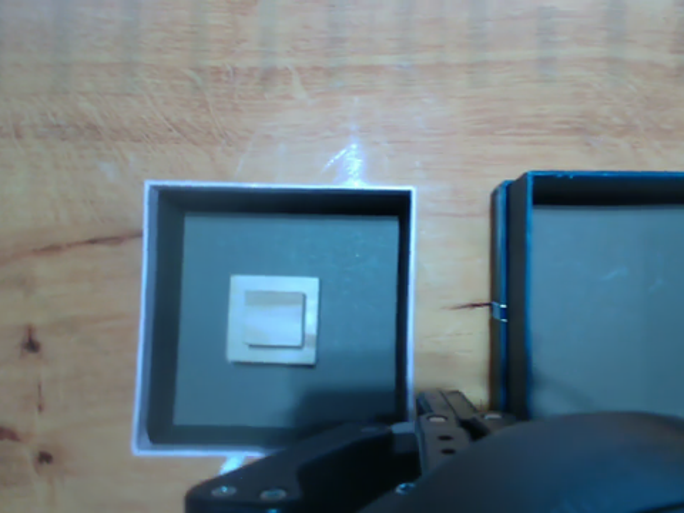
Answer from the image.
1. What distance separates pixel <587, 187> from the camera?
14.7 inches
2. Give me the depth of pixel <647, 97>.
16.7 inches
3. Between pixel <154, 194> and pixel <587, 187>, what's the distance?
9.6 inches
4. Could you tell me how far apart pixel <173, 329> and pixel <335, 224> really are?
4.7 inches
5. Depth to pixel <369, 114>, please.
16.6 inches
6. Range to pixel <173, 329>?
15.5 inches
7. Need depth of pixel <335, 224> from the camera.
16.2 inches
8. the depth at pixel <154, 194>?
13.8 inches
